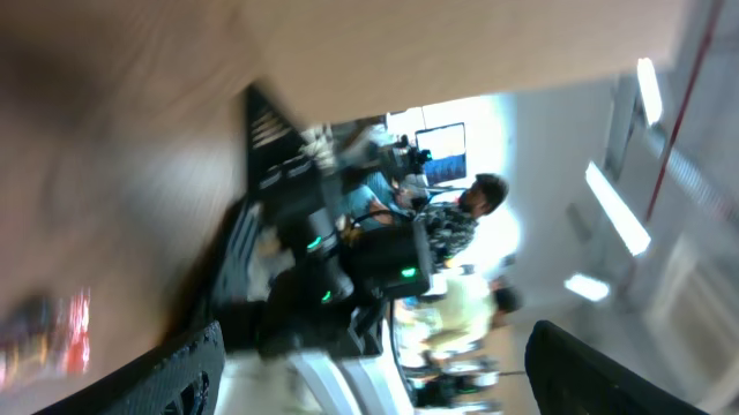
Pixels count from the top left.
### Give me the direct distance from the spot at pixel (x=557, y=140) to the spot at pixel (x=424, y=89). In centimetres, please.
In the real scene, the spot at pixel (x=557, y=140) and the spot at pixel (x=424, y=89) are separated by 362.5 cm, point to point.

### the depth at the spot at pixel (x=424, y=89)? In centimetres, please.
The estimated depth of the spot at pixel (x=424, y=89) from the camera is 77.6 cm.

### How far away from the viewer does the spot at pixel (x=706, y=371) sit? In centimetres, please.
The camera sees the spot at pixel (x=706, y=371) at a depth of 339.3 cm.

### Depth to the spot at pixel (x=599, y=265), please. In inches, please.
The spot at pixel (x=599, y=265) is at a depth of 176.0 in.

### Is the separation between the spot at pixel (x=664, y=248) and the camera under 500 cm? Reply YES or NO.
YES.

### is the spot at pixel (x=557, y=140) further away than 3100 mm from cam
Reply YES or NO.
YES.

